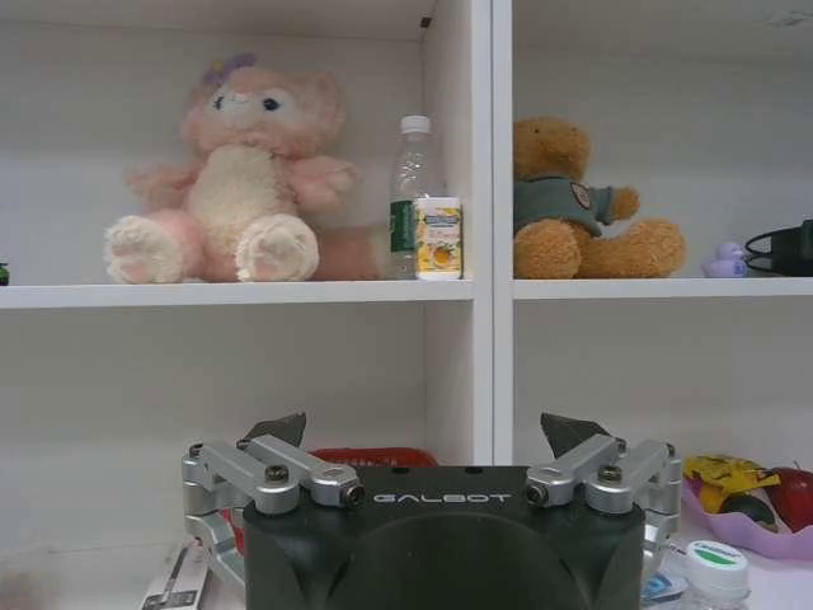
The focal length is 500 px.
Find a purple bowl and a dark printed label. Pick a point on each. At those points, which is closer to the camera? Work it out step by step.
Purple bowl: pixel (732, 528), depth ≈ 61.1 cm
Dark printed label: pixel (402, 219), depth ≈ 53.5 cm
Comparison: 53.5 < 61.1
Closer: dark printed label
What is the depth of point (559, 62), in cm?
69.7
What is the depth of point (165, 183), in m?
0.539
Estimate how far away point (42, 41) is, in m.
0.605
